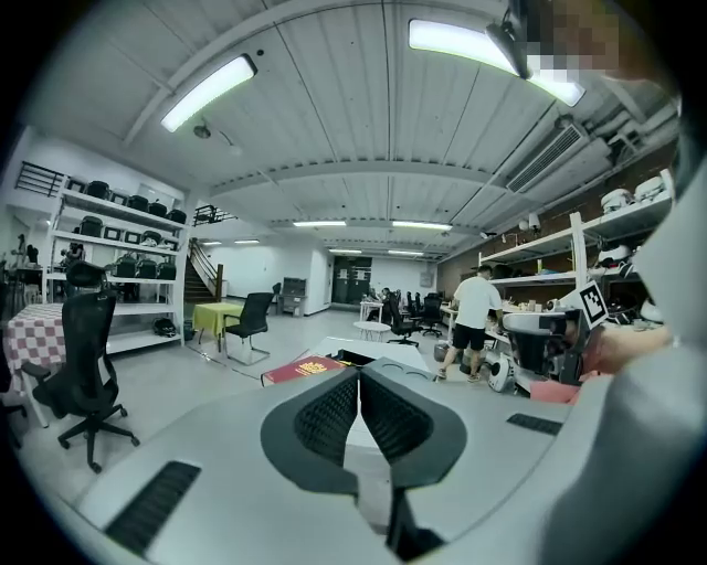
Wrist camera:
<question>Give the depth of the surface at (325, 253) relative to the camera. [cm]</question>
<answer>603.1 cm</answer>
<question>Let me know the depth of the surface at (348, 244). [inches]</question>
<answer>222.3 in</answer>
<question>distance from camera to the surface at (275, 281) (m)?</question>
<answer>5.279 m</answer>
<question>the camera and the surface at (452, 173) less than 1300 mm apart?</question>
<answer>No</answer>
